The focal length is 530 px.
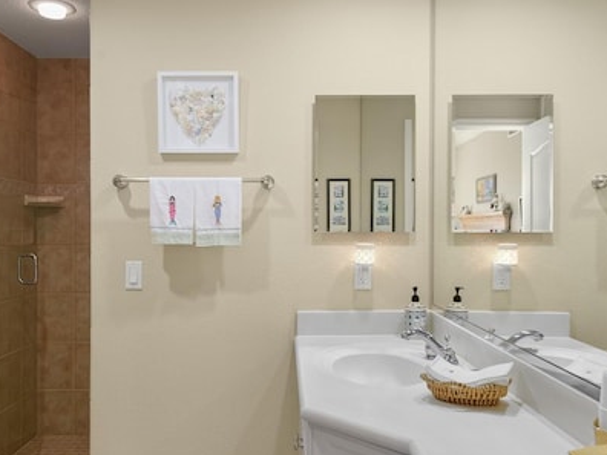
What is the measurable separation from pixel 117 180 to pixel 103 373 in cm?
79

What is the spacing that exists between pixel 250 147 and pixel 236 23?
0.51 m

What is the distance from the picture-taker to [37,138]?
311 centimetres

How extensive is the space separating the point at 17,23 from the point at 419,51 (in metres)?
2.00

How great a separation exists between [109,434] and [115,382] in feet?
0.71

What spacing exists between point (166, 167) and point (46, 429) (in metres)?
2.04

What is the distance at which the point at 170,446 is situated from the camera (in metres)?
2.12

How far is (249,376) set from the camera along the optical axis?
215 cm

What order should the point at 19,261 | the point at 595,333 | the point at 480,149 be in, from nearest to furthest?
the point at 595,333 < the point at 480,149 < the point at 19,261

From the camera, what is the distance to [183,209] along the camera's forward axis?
80.0 inches

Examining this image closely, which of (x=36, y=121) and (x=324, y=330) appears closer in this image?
(x=324, y=330)

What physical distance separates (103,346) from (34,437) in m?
1.47

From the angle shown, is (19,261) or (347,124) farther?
(19,261)

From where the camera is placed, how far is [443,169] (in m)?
2.12

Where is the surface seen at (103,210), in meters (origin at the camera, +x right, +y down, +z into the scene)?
(-0.82, -0.07, 2.11)

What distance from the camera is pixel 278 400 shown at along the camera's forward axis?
7.06ft

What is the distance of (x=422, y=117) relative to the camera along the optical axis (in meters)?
2.19

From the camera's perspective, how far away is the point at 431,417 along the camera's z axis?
1.27 m

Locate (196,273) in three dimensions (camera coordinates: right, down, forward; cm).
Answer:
(-44, 19, 214)

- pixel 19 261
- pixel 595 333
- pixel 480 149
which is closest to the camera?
pixel 595 333

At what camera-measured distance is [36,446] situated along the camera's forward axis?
300 centimetres

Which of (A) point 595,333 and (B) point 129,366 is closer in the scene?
(A) point 595,333

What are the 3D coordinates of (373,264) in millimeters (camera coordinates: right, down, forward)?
(282, 152, 2175)
